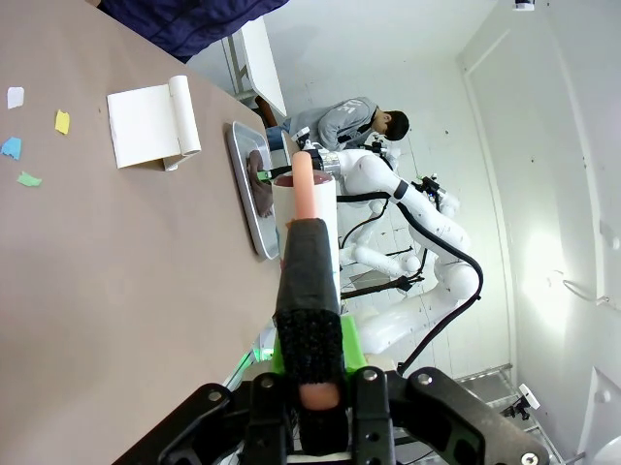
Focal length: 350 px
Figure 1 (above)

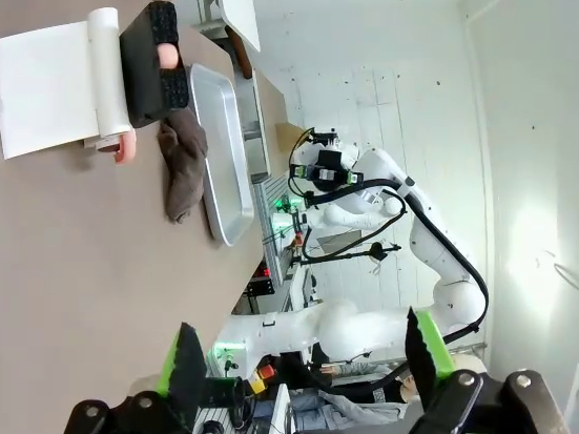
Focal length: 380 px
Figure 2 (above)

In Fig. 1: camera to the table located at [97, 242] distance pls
0.33 metres from the camera.
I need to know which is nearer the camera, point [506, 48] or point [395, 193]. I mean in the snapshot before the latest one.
Point [395, 193] is nearer.
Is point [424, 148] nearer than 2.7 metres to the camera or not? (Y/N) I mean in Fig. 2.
N
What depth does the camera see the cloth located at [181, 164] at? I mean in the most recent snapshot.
Depth: 0.56 metres.
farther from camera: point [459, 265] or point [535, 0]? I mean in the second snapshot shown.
Point [535, 0], it's more distant.
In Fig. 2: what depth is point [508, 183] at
About 3.08 metres from the camera.
